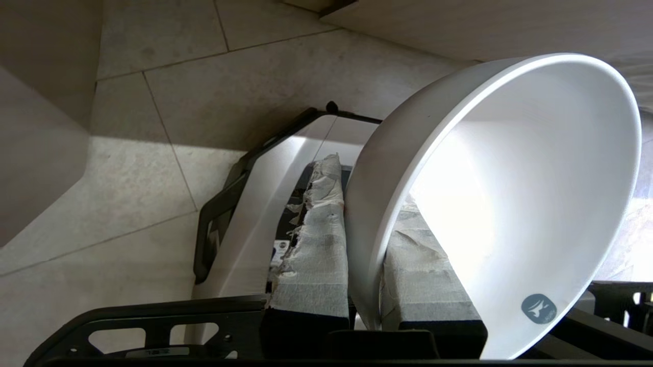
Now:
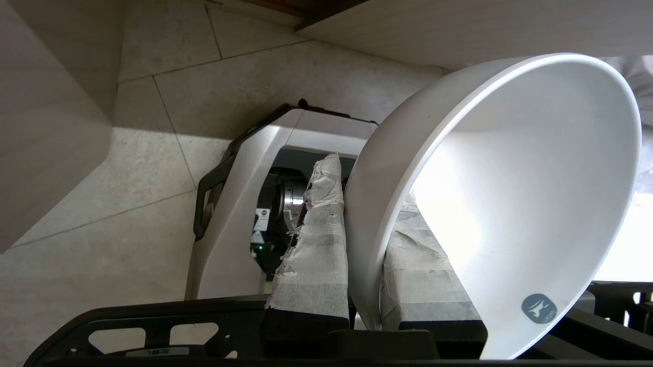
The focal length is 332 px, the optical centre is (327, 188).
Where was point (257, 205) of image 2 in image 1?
[276, 235]
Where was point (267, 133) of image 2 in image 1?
[290, 146]
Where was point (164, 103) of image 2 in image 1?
[157, 106]
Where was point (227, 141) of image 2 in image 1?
[236, 153]
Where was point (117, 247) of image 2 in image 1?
[99, 283]
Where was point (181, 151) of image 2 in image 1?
[179, 165]
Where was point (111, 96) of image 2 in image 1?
[87, 97]
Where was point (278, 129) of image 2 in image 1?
[304, 141]
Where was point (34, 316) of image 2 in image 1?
out of view
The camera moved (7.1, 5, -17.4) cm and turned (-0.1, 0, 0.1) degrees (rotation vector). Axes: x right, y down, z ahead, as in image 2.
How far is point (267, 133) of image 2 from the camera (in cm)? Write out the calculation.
Same point in image 1: (290, 146)
Lens distortion: small
With the camera's turn undone = (290, 146) rotated by (0.1, 0, -0.1) degrees = (290, 145)
Parallax in x = 290 − 267 = 23 px
Pixels from centre = 290 − 327 = -37 px
Depth = (focal length × move right − pixels from centre × move ahead) / parallax = (332 × 7.1 − (-37) × (-17.4)) / 23 = (2357.2 − 643.8) / 23 = 1713.4 / 23 = 74.5 cm
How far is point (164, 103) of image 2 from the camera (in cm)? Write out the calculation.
Same point in image 1: (157, 106)
Lens distortion: small
With the camera's turn undone = (157, 106) rotated by (0.1, 0, -0.1) degrees = (157, 106)
Parallax in x = 157 − 164 = -7 px, too small to triangulate
Depth ≈ 87.7 cm
